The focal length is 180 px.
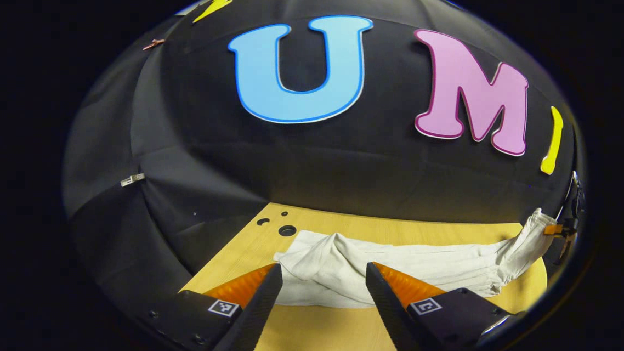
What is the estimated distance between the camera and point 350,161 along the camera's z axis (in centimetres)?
39.6

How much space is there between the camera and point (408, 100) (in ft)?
0.88

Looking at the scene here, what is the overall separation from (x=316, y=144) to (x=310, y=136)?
25 mm

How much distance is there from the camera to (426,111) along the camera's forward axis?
0.877 feet

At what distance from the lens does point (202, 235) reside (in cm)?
56.0

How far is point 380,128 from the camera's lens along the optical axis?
32.3cm

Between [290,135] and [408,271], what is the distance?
1.500ft

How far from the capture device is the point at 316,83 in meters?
0.30

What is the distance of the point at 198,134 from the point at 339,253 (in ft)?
1.81

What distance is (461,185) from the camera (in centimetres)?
33.4

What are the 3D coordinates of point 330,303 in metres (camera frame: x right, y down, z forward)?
(0.033, 0.282, 0.254)

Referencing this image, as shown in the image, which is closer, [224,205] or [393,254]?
[393,254]

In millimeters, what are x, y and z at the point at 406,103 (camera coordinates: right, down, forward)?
(177, -161, 274)

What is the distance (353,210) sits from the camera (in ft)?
1.71

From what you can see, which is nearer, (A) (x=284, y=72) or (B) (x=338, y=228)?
(A) (x=284, y=72)

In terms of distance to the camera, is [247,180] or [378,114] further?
[247,180]

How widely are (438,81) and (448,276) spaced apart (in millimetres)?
495

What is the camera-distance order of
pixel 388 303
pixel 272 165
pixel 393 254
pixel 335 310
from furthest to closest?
1. pixel 272 165
2. pixel 393 254
3. pixel 335 310
4. pixel 388 303

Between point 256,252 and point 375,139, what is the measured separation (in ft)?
1.37

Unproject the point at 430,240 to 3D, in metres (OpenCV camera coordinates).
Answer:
(0.352, 0.213, 0.399)

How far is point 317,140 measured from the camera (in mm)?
381

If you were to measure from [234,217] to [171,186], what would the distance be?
11.40 inches

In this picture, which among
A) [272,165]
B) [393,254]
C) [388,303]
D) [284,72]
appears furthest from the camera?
[272,165]
